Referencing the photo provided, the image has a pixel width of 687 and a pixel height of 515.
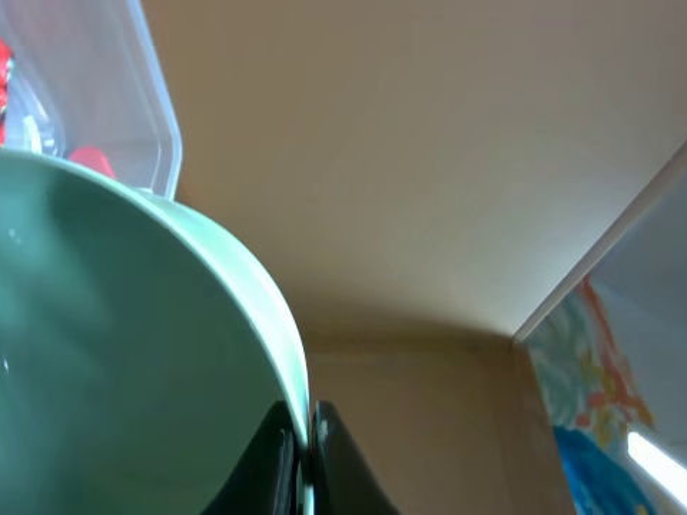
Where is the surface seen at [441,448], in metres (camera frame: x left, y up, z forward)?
(-0.211, -0.414, 1.022)

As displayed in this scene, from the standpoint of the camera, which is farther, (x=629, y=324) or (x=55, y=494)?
(x=629, y=324)

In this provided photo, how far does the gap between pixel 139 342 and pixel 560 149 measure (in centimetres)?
71.3

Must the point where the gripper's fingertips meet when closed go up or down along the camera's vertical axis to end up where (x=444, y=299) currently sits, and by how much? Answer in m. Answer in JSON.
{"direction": "down", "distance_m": 0.061}

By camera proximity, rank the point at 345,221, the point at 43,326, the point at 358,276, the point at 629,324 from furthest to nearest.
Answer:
the point at 629,324
the point at 358,276
the point at 345,221
the point at 43,326

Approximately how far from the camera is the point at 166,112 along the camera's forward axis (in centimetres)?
32.8

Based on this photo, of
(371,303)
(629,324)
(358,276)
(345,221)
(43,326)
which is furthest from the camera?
(629,324)

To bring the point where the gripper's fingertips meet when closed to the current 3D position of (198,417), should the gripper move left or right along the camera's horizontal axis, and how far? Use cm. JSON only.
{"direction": "left", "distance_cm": 3.4}

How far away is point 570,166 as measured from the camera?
73.8 cm

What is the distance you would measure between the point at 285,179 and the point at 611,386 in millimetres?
1818

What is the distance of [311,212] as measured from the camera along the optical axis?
31.72 inches

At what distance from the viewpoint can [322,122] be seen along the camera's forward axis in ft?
2.116

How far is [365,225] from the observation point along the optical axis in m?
0.835

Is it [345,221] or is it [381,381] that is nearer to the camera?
[345,221]

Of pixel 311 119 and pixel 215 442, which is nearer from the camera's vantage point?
pixel 215 442

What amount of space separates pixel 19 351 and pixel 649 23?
675 millimetres

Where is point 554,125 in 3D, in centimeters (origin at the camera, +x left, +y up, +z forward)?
(-29.2, 18.4, 66.7)

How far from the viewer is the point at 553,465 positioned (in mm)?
986

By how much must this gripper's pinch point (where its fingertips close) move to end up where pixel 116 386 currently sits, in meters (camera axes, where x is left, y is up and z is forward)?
(0.059, -0.004, 0.038)

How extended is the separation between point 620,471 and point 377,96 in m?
1.845

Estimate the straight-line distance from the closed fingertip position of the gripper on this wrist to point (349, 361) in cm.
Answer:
108.5

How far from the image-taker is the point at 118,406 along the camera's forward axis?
134 mm

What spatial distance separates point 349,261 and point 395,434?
16.42 inches

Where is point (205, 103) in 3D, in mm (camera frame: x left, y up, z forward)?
(185, 206, 609)

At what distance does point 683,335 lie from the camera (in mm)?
1951

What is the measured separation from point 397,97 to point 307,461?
59.7 centimetres

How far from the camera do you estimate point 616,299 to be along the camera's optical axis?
2.132m
